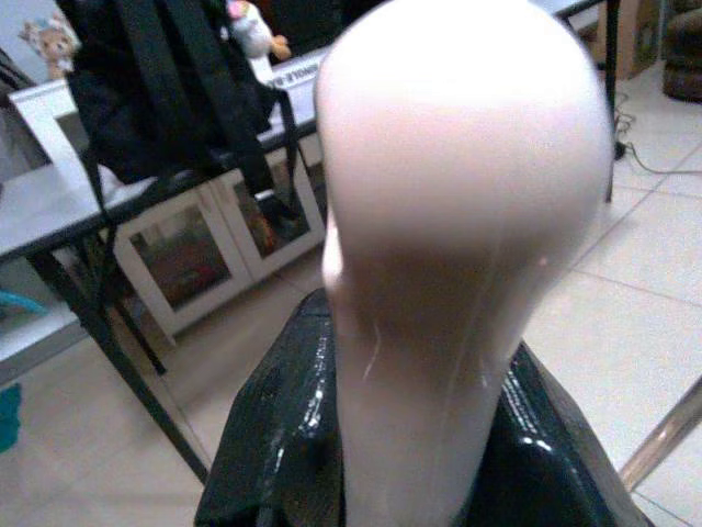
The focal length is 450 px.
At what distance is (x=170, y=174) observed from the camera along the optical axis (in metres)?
0.660

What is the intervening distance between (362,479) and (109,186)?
74.9cm

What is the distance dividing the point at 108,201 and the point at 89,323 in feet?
0.633

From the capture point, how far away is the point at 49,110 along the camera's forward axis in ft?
3.461

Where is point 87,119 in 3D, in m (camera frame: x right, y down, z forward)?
(-0.387, -0.209, 0.639)

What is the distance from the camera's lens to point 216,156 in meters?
0.644

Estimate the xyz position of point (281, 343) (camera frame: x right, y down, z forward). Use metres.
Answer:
(-0.012, 0.013, 0.072)

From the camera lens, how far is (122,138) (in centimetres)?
64.1

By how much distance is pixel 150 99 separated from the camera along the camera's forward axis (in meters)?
0.558

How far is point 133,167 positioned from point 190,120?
0.472ft

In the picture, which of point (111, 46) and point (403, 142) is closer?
point (403, 142)

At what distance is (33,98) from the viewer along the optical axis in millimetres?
1036

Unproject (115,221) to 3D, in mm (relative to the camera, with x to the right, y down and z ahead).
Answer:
(-343, -61, 637)

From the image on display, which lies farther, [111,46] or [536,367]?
[111,46]

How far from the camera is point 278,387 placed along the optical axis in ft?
0.206

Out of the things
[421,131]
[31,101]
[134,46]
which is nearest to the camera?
[421,131]

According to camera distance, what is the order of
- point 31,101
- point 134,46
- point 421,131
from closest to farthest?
point 421,131 < point 134,46 < point 31,101

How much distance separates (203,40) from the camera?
560 millimetres

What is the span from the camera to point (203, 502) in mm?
57

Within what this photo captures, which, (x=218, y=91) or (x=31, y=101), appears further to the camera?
(x=31, y=101)

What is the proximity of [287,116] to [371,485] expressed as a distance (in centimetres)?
72.6

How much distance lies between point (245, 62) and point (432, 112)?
0.759 meters

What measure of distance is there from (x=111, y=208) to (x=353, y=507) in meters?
0.670
